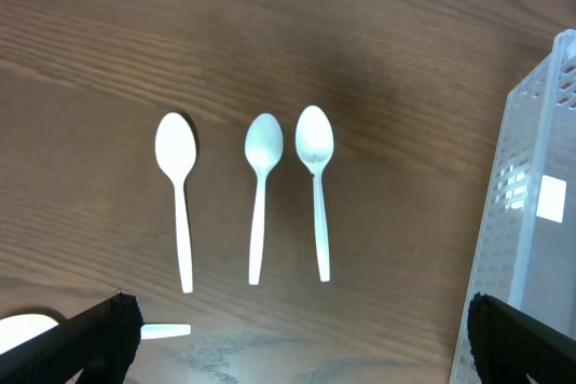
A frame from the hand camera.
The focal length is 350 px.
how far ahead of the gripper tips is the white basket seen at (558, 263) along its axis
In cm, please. Estimated 20.4 cm.
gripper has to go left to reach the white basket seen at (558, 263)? No
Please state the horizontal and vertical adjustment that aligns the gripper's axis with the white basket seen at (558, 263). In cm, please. It's 25.3 cm to the right and 14.2 cm down in the gripper's frame.
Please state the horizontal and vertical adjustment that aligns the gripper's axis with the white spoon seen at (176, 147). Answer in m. To center the white spoon seen at (176, 147) on the tool axis, the gripper moves 0.119 m to the left and 0.039 m down.
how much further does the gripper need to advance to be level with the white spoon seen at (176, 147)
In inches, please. I'd say 9.8 in.
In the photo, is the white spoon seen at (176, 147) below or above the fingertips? In the photo, the white spoon seen at (176, 147) is above the fingertips.
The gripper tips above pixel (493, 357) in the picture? Yes.
